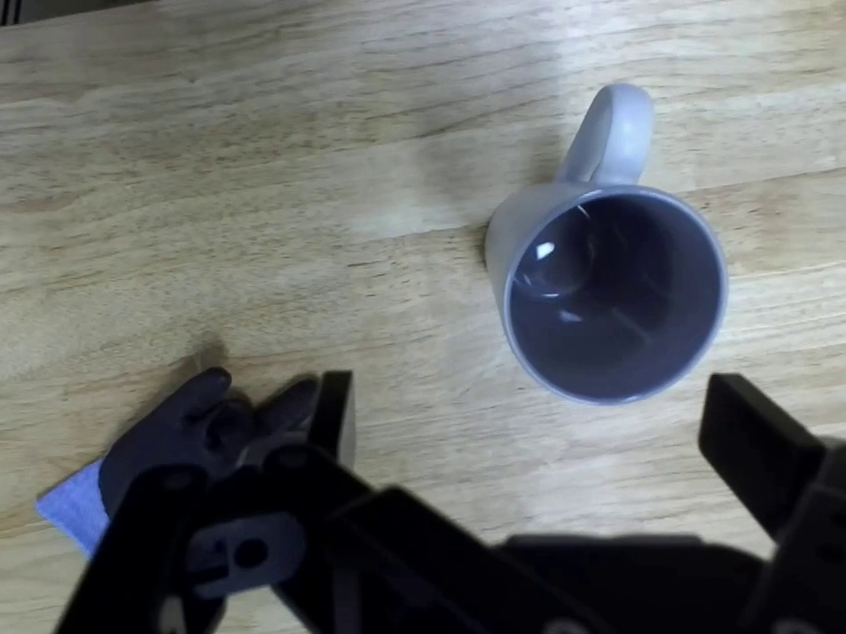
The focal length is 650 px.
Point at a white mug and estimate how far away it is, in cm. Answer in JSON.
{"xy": [612, 306], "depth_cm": 32.3}
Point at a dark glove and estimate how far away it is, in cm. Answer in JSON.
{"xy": [149, 447], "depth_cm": 38.1}
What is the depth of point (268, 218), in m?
0.361
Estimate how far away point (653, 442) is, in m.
0.399
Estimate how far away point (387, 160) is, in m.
0.352
